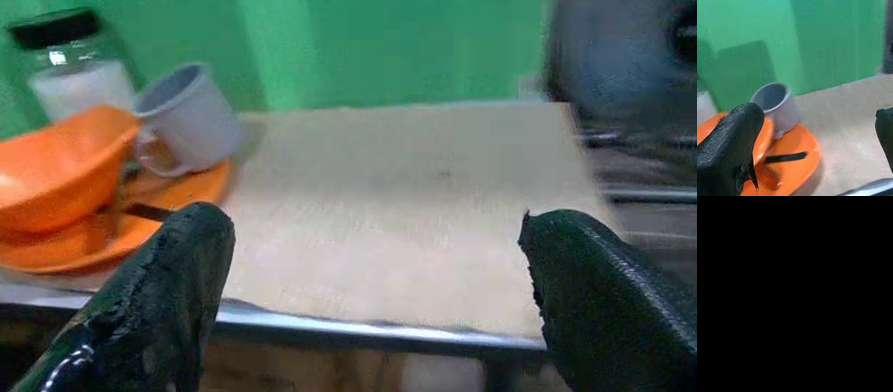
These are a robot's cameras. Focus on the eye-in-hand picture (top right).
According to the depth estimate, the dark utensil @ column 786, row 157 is 33.3 cm from the camera.
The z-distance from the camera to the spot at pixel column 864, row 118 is 38.7 cm.
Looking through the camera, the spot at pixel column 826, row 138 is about 35.9 cm away.
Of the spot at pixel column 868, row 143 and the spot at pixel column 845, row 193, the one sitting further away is the spot at pixel column 868, row 143.
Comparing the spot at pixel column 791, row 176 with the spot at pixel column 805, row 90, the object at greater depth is the spot at pixel column 805, row 90.
